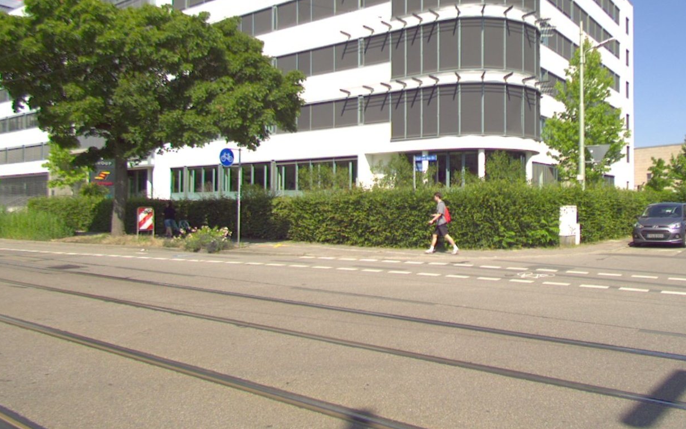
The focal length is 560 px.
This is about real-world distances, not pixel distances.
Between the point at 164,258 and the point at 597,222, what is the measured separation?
1448cm

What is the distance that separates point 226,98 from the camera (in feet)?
63.6

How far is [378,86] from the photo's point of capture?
1141 inches

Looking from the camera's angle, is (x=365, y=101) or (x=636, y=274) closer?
(x=636, y=274)

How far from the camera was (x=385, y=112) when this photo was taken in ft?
94.7

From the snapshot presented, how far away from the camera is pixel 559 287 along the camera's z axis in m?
9.96

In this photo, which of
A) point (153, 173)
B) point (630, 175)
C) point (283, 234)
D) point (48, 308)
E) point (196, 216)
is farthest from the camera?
point (630, 175)

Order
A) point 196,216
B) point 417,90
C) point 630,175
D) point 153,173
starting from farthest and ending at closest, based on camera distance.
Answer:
point 630,175
point 153,173
point 417,90
point 196,216

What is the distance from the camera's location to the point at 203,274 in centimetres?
1277

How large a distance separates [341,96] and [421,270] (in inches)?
773

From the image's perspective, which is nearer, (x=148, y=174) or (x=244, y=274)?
(x=244, y=274)

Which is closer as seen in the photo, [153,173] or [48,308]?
[48,308]

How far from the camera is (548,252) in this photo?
16956 millimetres

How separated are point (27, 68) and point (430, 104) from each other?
58.0ft

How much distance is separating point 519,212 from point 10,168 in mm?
57699

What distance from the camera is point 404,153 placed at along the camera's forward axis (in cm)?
2852

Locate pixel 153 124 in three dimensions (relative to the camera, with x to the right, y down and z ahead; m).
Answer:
(-6.52, -3.07, 20.39)

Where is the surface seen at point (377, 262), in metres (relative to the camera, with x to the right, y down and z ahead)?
(0.96, 1.24, 15.19)

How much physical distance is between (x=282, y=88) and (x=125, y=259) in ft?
26.1

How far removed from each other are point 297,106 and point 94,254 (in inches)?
335

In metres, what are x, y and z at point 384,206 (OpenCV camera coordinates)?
(1.42, -0.25, 18.66)

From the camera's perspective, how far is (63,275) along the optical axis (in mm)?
13451

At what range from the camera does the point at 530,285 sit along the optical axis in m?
10.1
